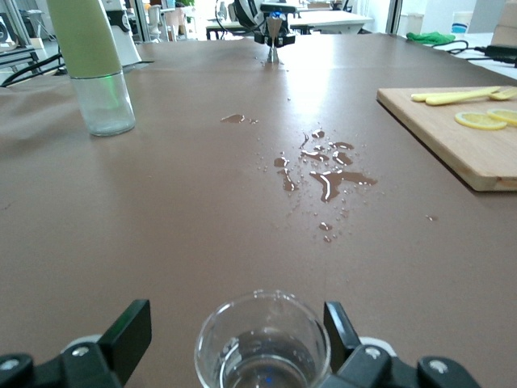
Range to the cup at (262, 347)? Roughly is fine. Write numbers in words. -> fifteen centimetres
